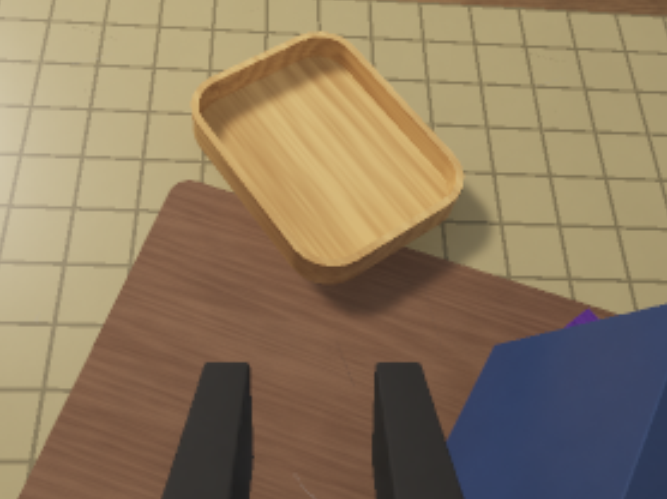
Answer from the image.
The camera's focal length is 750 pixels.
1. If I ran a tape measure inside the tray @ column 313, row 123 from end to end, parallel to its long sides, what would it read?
11 cm
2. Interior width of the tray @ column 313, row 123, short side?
8 cm
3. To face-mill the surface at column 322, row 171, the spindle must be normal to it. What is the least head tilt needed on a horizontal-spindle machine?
90°
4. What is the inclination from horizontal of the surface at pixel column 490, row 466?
68°
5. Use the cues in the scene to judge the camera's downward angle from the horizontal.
61°
